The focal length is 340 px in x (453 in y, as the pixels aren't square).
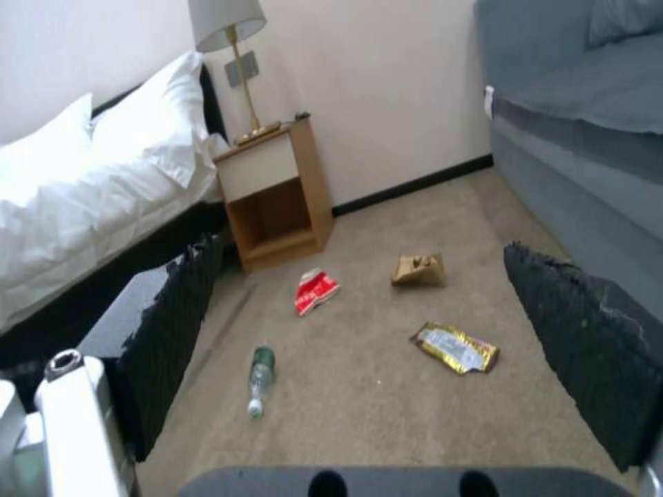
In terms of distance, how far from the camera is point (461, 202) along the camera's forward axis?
4.650 ft

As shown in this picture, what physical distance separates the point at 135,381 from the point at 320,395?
74.0 cm

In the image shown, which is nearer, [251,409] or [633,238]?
[633,238]

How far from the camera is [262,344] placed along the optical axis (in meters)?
1.047

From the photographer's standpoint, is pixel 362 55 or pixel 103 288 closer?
pixel 103 288

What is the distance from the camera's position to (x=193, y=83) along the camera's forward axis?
172.2cm

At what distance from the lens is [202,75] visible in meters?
1.786

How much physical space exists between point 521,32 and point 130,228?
5.099 ft

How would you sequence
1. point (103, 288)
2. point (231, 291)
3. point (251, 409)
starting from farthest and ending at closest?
point (231, 291)
point (103, 288)
point (251, 409)

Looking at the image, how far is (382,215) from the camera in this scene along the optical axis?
5.318 feet

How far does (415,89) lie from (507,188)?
0.577 m

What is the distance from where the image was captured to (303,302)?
1.126m

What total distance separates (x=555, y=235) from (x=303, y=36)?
1337mm

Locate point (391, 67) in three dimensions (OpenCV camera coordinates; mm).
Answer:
(291, -666, 1633)

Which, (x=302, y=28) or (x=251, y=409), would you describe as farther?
(x=302, y=28)

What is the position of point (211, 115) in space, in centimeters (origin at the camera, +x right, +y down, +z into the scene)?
(-66.0, -54.5, 182.1)

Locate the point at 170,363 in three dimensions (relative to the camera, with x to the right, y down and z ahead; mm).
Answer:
(-43, 23, 89)

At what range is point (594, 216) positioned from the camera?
665 mm

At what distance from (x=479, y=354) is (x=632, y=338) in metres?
0.669

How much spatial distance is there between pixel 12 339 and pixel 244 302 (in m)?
0.703

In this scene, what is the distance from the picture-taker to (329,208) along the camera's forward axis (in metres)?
1.757

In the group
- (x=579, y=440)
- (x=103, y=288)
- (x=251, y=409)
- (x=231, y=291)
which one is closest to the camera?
(x=579, y=440)

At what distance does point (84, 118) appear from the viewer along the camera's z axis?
6.061ft
